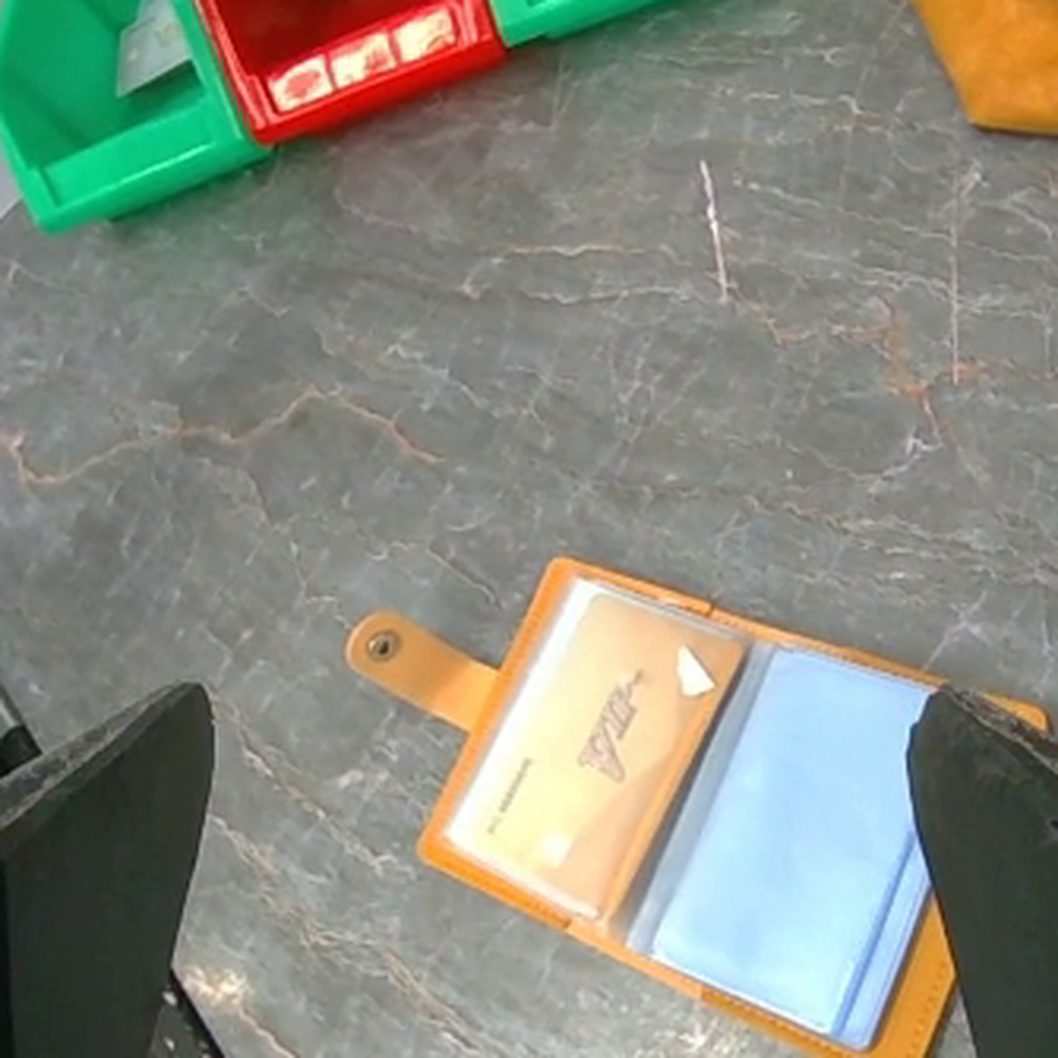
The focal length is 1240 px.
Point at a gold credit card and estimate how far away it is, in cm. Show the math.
Pixel: (601, 731)
Endpoints: (524, 885), (665, 607)
Span in pixels = √((665 - 524)² + (885 - 607)²) = 312 px
Actual span ≈ 9.2 cm
Distance = focal length · actual span / span in pixels = 1240 · 9.2 / 312 = 36.6 cm
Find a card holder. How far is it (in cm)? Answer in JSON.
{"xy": [876, 1021], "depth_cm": 30.3}
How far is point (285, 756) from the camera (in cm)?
42.2
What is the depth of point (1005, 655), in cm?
33.7
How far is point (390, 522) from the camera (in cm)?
44.7
